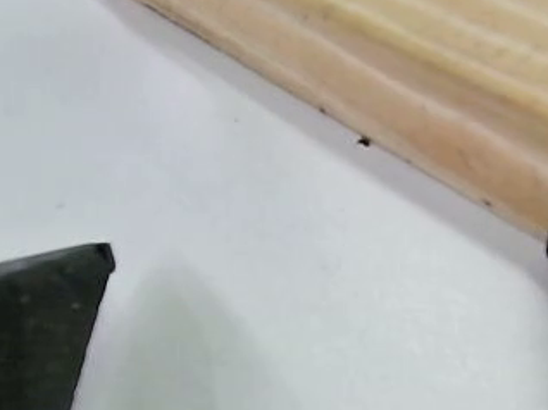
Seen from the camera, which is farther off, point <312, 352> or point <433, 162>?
Point <433, 162>
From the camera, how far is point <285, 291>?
107 mm
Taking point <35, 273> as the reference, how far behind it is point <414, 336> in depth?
21 mm
